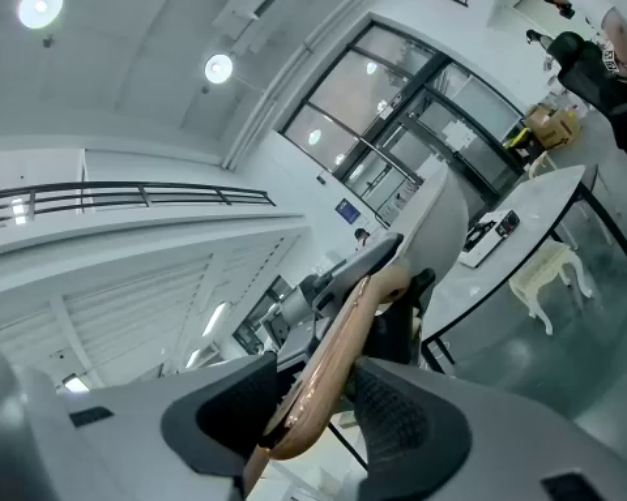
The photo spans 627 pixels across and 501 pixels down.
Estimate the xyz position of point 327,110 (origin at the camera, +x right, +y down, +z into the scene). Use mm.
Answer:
(255, -2729, 3423)

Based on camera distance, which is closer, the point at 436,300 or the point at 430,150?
the point at 436,300

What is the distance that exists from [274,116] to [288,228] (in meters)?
2.394

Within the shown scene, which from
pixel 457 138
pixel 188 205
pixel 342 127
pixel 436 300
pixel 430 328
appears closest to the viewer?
pixel 430 328

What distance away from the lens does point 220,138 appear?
13.302 ft

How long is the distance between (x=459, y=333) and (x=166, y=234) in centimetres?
265.9

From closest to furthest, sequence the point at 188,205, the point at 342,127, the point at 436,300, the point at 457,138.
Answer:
the point at 436,300 < the point at 188,205 < the point at 457,138 < the point at 342,127

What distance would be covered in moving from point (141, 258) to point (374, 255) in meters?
1.746

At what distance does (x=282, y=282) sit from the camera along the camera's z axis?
4556mm

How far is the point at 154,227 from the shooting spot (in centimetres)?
146.0

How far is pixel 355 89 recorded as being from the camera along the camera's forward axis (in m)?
3.134

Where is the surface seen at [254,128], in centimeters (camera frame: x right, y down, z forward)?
(-116.4, -240.8, 350.7)

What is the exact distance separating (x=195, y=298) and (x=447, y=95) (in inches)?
208.86

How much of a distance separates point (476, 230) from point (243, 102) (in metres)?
4.854

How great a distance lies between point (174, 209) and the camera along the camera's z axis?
1.663m

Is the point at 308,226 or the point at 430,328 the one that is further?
the point at 308,226

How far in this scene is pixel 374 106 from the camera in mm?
3064

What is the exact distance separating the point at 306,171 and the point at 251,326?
14.303 ft

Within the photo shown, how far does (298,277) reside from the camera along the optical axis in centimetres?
398.3

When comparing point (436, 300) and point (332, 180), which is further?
point (332, 180)

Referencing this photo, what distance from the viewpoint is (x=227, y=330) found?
5246 millimetres

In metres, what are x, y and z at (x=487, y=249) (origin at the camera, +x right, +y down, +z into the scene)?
(0.723, -0.012, 0.664)

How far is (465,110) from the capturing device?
2.435 metres
